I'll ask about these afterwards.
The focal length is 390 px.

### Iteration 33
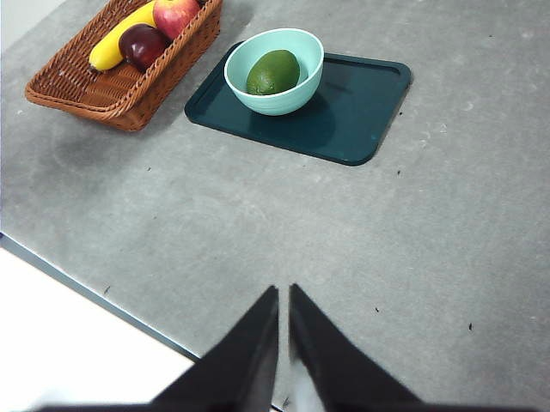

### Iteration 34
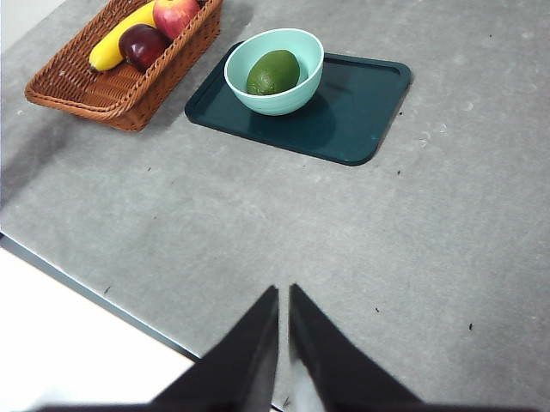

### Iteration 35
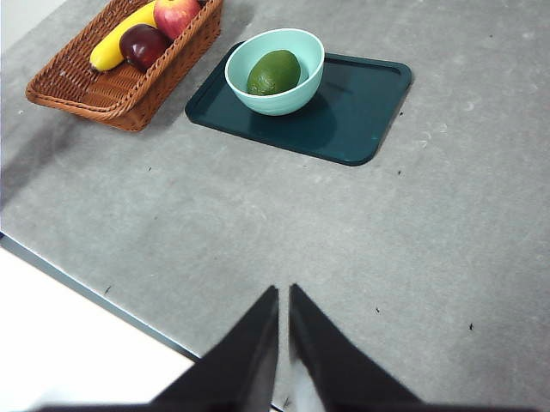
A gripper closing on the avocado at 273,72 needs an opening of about 5.9 centimetres.
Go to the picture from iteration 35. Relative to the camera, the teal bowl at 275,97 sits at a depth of 42.3 centimetres.
